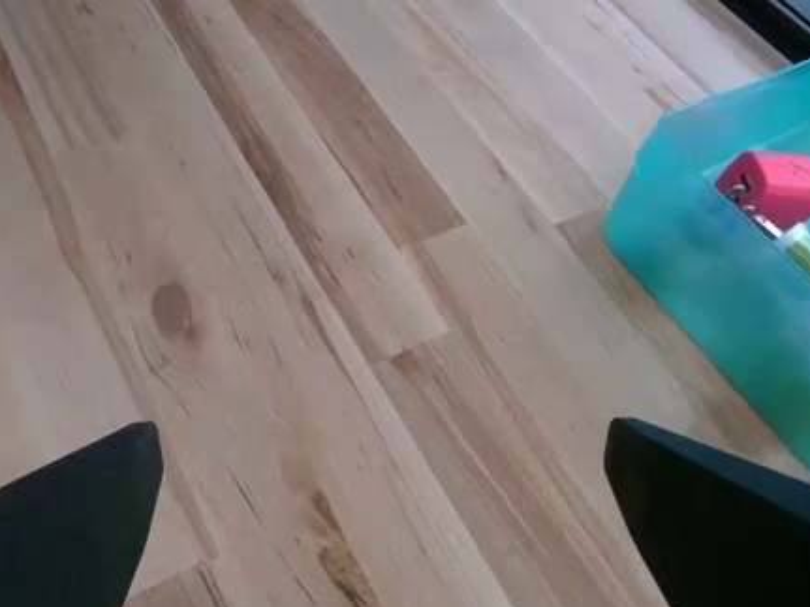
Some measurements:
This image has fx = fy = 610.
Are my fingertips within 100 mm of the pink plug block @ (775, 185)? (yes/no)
No
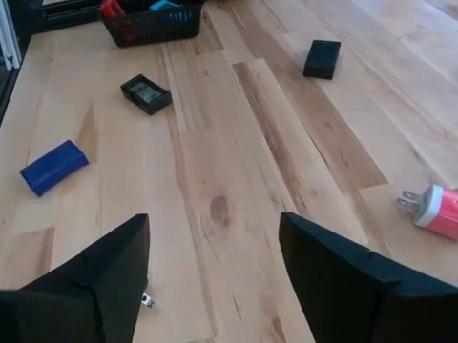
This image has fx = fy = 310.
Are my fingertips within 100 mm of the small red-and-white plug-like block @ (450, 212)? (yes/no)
No
